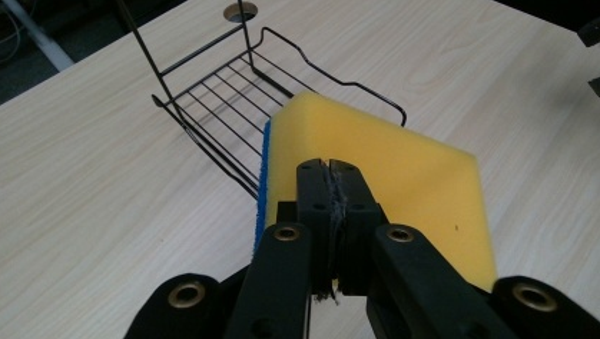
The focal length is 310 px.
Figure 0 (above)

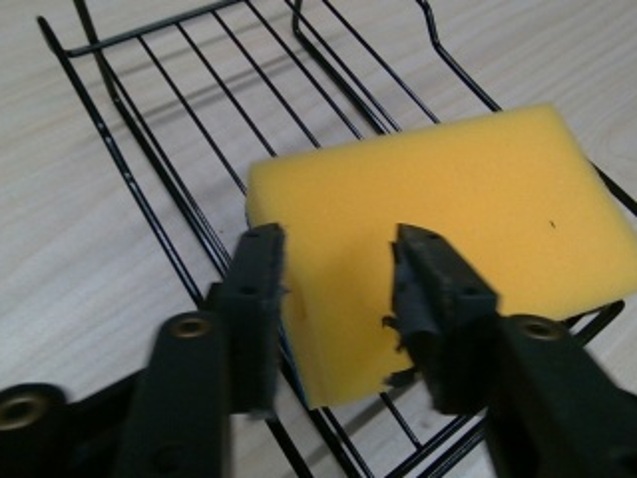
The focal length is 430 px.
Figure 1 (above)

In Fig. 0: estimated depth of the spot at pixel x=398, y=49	39.0 centimeters
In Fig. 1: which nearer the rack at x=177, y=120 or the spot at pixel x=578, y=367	the spot at pixel x=578, y=367
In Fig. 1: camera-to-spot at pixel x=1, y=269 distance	16.3 centimeters
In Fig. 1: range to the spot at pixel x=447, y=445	16.5 centimeters
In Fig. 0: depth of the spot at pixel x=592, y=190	28.6 centimeters
